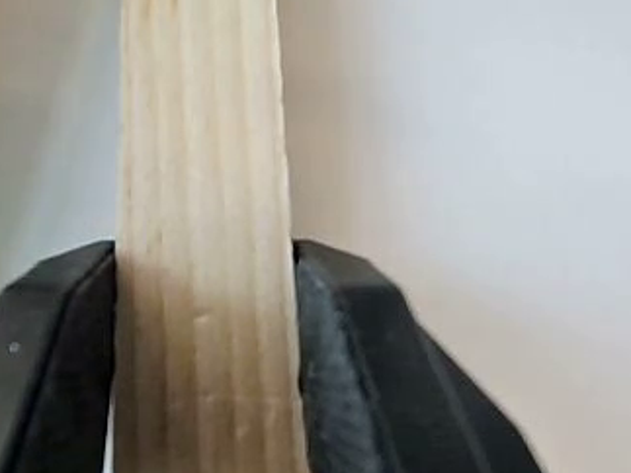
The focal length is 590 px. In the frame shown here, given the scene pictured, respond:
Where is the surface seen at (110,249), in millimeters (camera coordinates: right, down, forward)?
(-33, 2, 91)

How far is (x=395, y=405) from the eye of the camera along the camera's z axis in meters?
0.063

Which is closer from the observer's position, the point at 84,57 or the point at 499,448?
the point at 499,448

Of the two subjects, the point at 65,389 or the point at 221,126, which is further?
the point at 221,126

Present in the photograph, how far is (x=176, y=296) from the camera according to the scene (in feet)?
0.296

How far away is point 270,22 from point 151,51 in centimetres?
2.2

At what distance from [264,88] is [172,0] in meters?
0.024

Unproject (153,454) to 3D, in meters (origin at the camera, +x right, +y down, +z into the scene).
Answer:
(-0.023, 0.031, 0.084)

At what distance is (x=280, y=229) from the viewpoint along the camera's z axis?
9.5 centimetres

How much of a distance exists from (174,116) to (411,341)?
2.18 inches

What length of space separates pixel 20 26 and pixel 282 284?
3.24 inches

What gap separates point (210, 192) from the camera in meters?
0.095

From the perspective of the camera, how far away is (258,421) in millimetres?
87

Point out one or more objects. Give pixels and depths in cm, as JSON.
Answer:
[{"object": "half-hidden crossbar", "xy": [198, 49], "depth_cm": 10.2}]

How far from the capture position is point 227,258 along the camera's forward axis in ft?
0.304

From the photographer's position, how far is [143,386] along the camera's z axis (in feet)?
0.283

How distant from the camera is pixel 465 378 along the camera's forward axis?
0.068 metres

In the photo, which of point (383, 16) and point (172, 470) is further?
point (383, 16)
